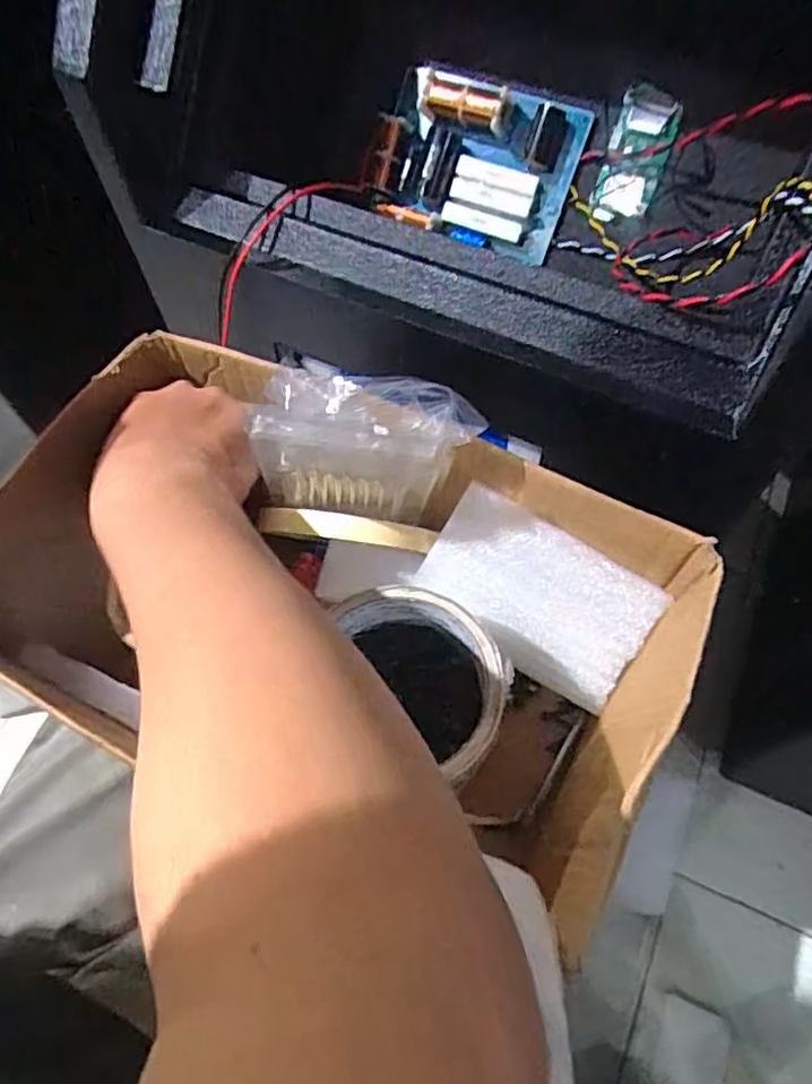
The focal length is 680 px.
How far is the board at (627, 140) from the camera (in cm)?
48.4
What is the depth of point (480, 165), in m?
0.51
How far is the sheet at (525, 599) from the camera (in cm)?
33.7
